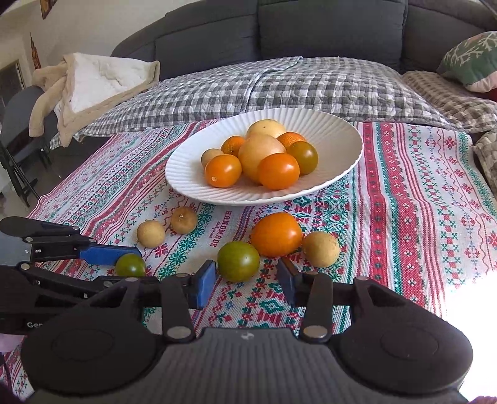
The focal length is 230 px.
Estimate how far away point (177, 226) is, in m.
0.205
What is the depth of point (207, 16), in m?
0.784
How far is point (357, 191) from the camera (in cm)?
20.5
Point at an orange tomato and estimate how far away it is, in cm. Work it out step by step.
Pixel: (278, 170)
Opposite edges: (258, 176), (298, 166)
Span in the image = sqrt((298 - 258)^2 + (176 - 166)^2) = 41 px
Physical span: about 3.5 cm
Distance from the camera = focal length * physical span / span in the image = 230 * 3.5 / 41 = 19.6 cm
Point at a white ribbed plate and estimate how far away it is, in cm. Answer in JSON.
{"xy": [337, 142], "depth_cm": 22.9}
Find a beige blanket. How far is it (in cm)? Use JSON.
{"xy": [85, 86], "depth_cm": 88.0}
